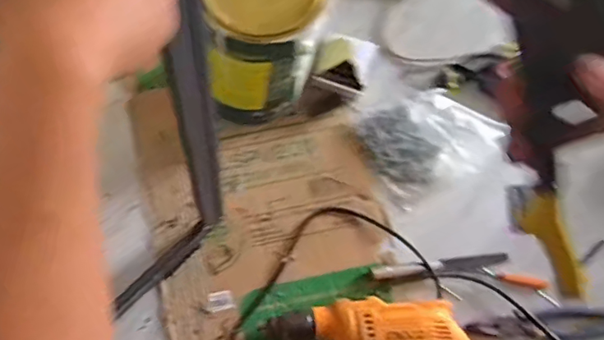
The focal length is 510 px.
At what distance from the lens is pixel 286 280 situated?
2.305 ft

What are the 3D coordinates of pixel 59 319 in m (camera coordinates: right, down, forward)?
(-0.096, 0.059, 0.183)

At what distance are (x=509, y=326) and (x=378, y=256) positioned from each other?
0.187 metres

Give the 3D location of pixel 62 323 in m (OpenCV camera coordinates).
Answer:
(-0.095, 0.061, 0.184)

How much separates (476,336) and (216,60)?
49.6 centimetres

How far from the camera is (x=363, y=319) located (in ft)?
2.107

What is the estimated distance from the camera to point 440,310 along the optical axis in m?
0.673

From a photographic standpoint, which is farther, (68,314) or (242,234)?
(242,234)

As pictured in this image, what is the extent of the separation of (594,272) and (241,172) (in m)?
0.514

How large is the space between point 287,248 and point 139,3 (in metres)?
0.536

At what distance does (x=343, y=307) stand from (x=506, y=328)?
232 mm

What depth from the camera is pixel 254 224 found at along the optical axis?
73.8 centimetres

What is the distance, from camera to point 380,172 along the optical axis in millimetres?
793

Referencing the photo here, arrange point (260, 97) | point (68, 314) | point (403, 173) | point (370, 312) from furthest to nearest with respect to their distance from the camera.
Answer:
1. point (403, 173)
2. point (260, 97)
3. point (370, 312)
4. point (68, 314)

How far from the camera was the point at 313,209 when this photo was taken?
0.754 meters

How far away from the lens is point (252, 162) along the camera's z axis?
0.763 meters

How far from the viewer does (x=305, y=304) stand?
0.710 metres

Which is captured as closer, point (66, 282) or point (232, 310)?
point (66, 282)

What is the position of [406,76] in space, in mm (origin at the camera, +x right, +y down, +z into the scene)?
(150, -138, 854)

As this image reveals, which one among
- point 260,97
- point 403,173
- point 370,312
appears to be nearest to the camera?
point 370,312

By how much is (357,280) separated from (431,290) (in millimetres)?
98

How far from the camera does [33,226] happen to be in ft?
0.587

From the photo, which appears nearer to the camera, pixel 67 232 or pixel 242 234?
pixel 67 232
